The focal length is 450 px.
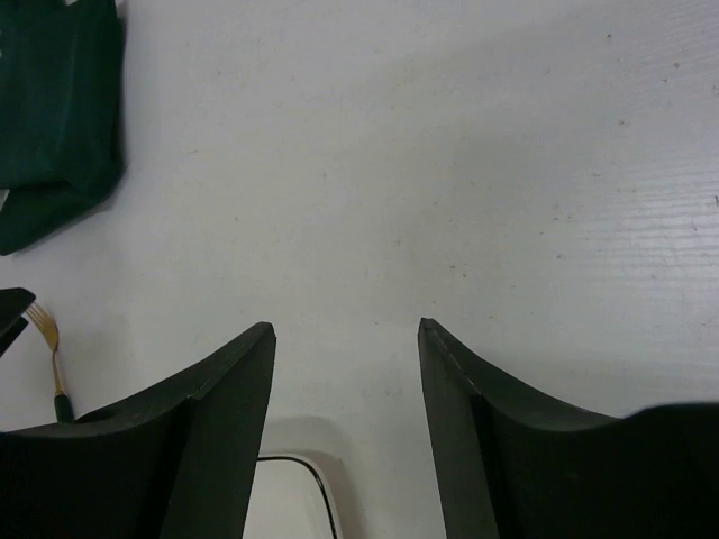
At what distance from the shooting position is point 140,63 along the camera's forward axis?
40.9 cm

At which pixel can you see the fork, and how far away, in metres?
(48, 331), 0.467 metres

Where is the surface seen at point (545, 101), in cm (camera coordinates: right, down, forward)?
(8.6, -8.0, 20.7)

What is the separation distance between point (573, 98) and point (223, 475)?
206 mm

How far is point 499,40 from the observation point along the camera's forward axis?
22.2 cm

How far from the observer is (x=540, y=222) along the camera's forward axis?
0.203 metres

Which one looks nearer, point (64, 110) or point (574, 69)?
point (574, 69)

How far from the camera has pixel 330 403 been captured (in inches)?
10.11

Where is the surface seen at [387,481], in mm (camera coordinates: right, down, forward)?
(13, 110, 233)

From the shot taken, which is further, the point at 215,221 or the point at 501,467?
the point at 215,221

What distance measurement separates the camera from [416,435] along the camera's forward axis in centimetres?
22.7

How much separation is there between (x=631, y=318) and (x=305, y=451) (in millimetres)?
189

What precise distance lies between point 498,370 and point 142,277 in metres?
0.354

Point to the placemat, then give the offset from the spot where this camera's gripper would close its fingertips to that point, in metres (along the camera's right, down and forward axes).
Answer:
(56, 112), offset (-0.266, -0.161, 0.241)

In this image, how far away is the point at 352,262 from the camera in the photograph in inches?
10.19

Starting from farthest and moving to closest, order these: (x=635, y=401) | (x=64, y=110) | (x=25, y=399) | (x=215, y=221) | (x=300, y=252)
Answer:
(x=25, y=399) → (x=64, y=110) → (x=215, y=221) → (x=300, y=252) → (x=635, y=401)

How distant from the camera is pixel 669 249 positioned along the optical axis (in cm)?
17.6

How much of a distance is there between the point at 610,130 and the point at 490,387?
0.515ft

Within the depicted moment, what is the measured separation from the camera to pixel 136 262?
384 millimetres
